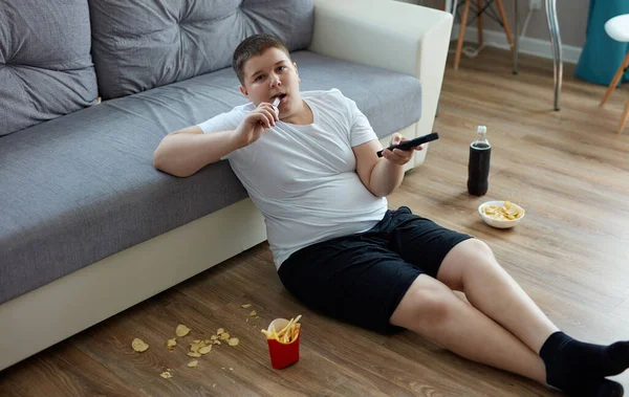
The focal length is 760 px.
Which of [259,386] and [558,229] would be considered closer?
[259,386]

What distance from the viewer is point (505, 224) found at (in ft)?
7.93

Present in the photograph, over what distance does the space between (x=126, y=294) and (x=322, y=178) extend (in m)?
0.60

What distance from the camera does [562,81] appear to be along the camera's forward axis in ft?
12.4

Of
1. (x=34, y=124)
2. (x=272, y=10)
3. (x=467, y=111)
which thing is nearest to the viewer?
(x=34, y=124)

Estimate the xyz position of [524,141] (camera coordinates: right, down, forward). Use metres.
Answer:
(0.85, -0.23, 3.09)

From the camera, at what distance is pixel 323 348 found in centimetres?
191

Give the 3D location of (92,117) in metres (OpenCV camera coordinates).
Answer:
(-0.66, -0.24, 2.28)

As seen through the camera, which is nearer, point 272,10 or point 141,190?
point 141,190

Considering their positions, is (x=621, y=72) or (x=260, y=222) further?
(x=621, y=72)

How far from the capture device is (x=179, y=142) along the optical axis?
1.97 m

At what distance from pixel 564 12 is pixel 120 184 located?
294 centimetres

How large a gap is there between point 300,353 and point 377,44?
1.29m

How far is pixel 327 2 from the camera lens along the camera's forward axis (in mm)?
2922

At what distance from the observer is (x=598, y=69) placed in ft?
12.2

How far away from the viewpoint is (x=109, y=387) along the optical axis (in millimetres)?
1799

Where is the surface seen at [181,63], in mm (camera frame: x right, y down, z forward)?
(-452, -461, 2600)

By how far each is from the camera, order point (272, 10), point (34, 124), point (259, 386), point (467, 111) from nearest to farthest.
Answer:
1. point (259, 386)
2. point (34, 124)
3. point (272, 10)
4. point (467, 111)

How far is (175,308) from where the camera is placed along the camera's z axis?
2100 millimetres

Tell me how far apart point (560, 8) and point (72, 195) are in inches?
120

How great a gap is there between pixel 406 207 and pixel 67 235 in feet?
3.03

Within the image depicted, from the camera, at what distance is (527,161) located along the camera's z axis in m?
2.91

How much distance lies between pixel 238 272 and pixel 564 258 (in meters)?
0.97
